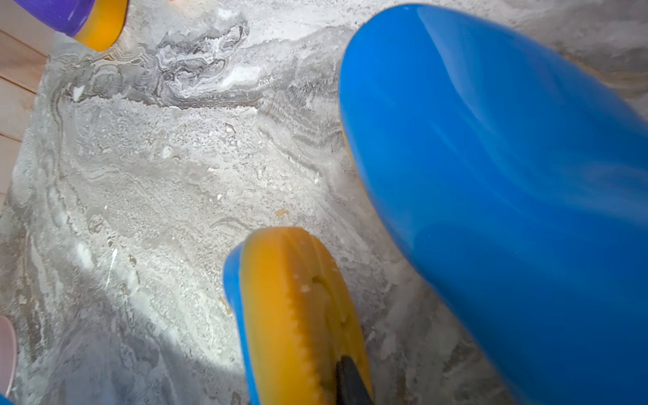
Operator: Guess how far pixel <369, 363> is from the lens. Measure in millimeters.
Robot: Close to 136 millimeters.
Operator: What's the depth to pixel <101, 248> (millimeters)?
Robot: Somewhere near 236 millimeters.
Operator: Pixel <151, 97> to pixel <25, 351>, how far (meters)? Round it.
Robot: Estimated: 0.24 meters.
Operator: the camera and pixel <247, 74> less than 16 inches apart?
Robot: Yes
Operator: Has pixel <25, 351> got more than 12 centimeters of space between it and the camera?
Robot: Yes
